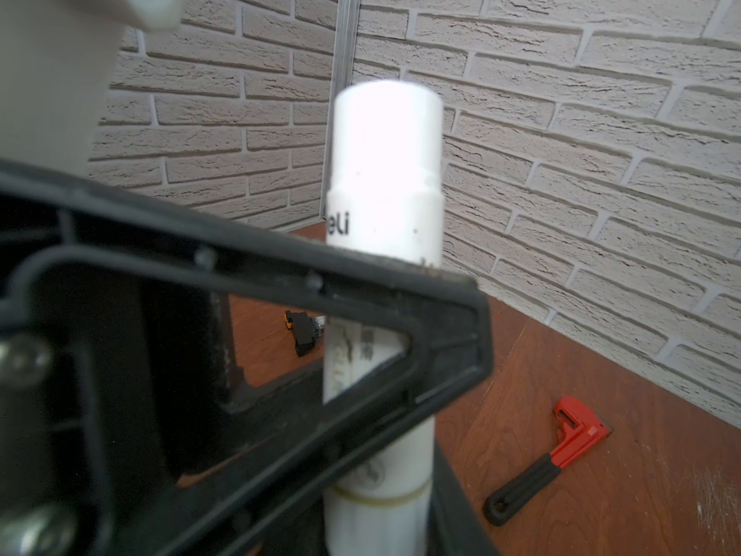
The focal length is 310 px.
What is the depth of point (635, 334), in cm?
54.7
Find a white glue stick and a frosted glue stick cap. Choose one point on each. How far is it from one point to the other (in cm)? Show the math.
White glue stick: pixel (385, 196), depth ≈ 5.7 cm
Frosted glue stick cap: pixel (388, 115), depth ≈ 5.8 cm
Offset in the image plane ≈ 1.4 cm
Depth offset = 5.8 − 5.7 = 0.1 cm
Straight-line distance = √(offset in the image plane² + depth offset²) = √(1.4² + 0.1²) = 1.4 cm
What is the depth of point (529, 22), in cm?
51.4
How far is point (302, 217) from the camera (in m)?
0.863
